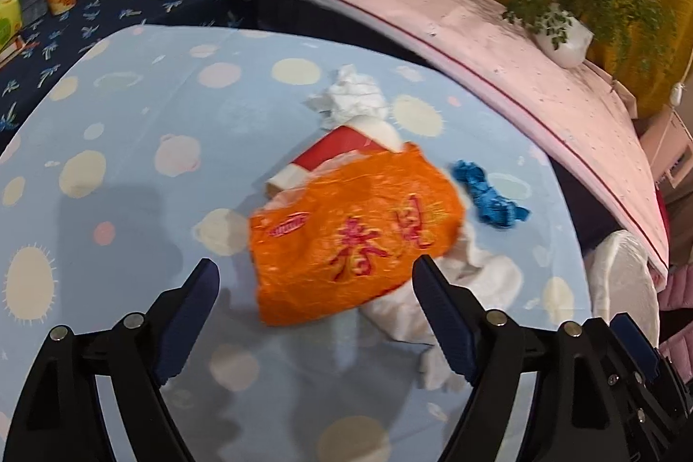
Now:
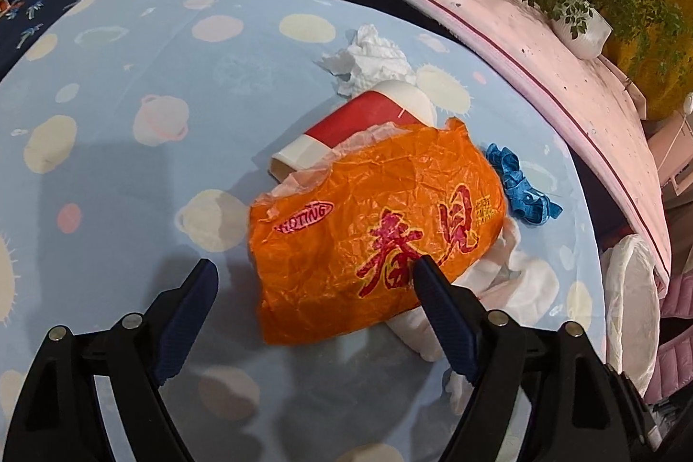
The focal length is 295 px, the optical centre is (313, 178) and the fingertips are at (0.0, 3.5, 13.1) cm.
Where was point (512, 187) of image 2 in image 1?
[480, 196]
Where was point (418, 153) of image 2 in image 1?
[375, 172]
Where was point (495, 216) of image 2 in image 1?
[447, 218]
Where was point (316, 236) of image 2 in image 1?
[298, 237]
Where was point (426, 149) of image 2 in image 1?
[381, 169]
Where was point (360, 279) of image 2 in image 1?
[331, 267]
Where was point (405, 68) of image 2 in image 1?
[379, 101]
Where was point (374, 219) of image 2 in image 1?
[340, 223]
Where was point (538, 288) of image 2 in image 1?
[499, 281]
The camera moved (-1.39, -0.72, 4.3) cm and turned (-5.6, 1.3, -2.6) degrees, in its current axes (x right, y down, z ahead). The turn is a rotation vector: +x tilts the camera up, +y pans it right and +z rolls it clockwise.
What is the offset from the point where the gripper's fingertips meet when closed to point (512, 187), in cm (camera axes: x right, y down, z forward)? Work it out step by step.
In image 1: (480, 196)
Lens distortion: too large to triangulate
Estimated depth ≈ 19.2 cm
Right of the camera ≈ 15.5 cm
Down from the camera ≈ 0.7 cm
From the fingertips = (right, down, depth) − fingertips = (15.5, 0.7, 19.2) − (0.0, 3.5, 13.1) = (15.5, -2.8, 6.1) cm
Between the fingers? no
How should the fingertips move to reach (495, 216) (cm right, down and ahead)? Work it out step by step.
In image 1: (447, 218)
Lens distortion: too large to triangulate
Estimated depth ≈ 12.9 cm
Right of the camera ≈ 9.2 cm
Down from the camera ≈ 1.9 cm
From the fingertips = (right, down, depth) − fingertips = (9.2, 1.9, 12.9) − (0.0, 3.5, 13.1) = (9.2, -1.6, -0.2) cm
Between the fingers? no
